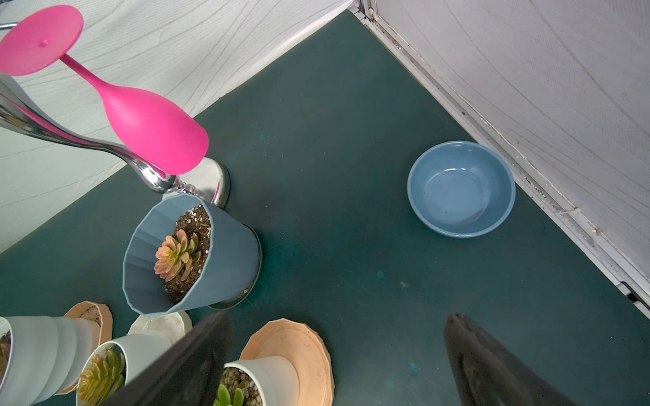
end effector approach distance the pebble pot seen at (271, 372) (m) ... 0.09
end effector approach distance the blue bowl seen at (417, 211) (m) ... 0.20
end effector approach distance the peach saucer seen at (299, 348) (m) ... 0.13
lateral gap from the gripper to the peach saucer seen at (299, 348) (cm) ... 4 left
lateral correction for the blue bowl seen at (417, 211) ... right
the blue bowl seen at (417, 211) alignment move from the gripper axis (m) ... 0.11 right, 0.06 down
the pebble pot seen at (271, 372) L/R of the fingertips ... left
